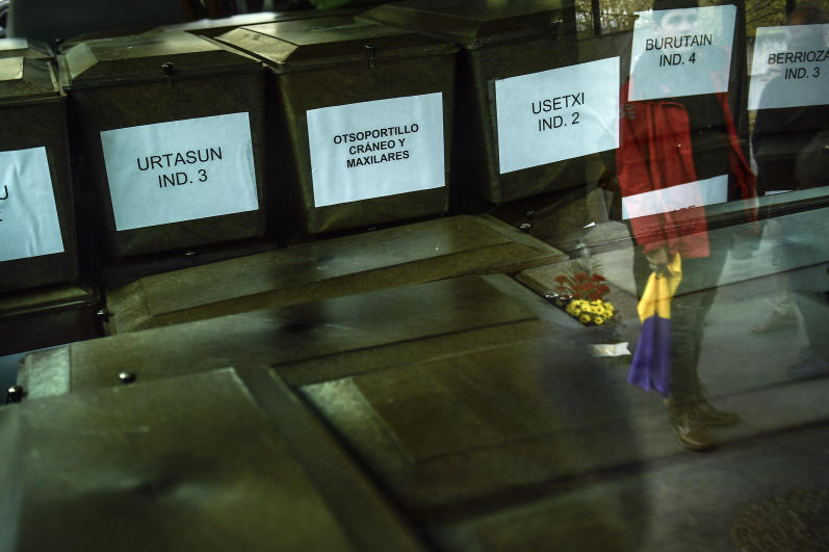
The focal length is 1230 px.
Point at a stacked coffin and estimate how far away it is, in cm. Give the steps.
Position in the image: (355, 120)
Edge pixels: (305, 20), (403, 219)
Apparent span = √((403 - 305)² + (219 - 20)²) = 222 px
Actual span ≈ 40.0 cm
Distance from the camera = focal length · actual span / apparent span = 1230 · 40.0 / 222 = 221.6 cm
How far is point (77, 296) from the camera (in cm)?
209.5
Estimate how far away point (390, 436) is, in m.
1.422
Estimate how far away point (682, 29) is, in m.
1.826
